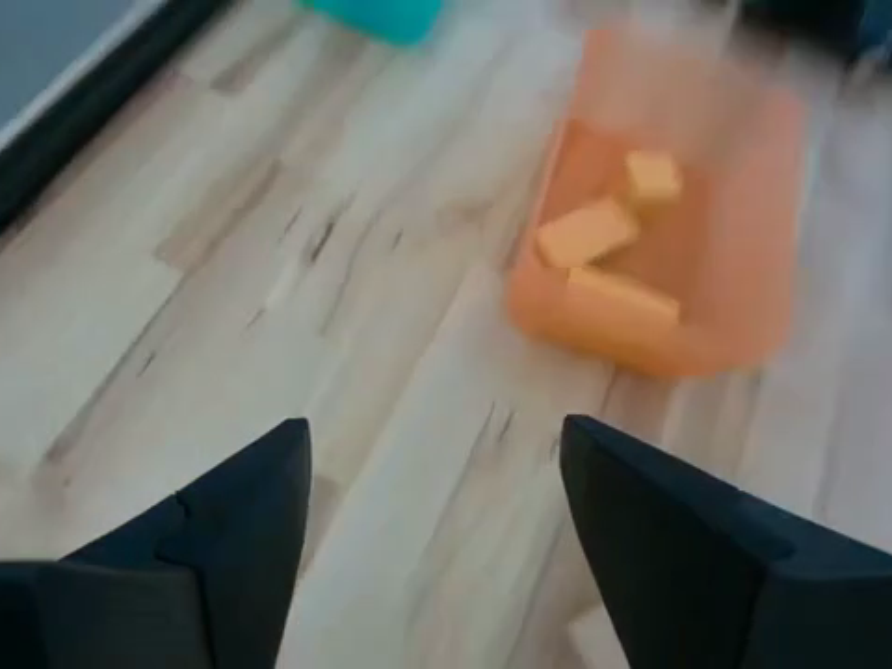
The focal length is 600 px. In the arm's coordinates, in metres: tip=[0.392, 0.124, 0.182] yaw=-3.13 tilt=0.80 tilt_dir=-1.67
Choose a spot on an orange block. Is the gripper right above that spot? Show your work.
Orange block: at (593, 231)
Spot straight below the gripper: (354, 555)
Gap right in the image ≈ 0.132 m
Gap up in the image ≈ 0.175 m
Image right, in the arm's axes = (cos(yaw), sin(yaw)) = (cos(-3.13), sin(-3.13)) = (-1.000, -0.012)
Image up, in the arm's axes = (-sin(yaw), cos(yaw)) = (0.012, -1.000)
Move = gap right · image right + gap up · image up = 0.132 · (-1.000, -0.012) + 0.175 · (0.012, -1.000) = (-0.130, -0.177) m
Target = tip + move = (0.392, 0.124) + (-0.130, -0.177) = (0.262, -0.053) m
Length of the move = √((-0.130)² + (-0.177)²) = 0.220 m
Lined up (within 0.02 m)? 0.220 ≥ 0.02, so no
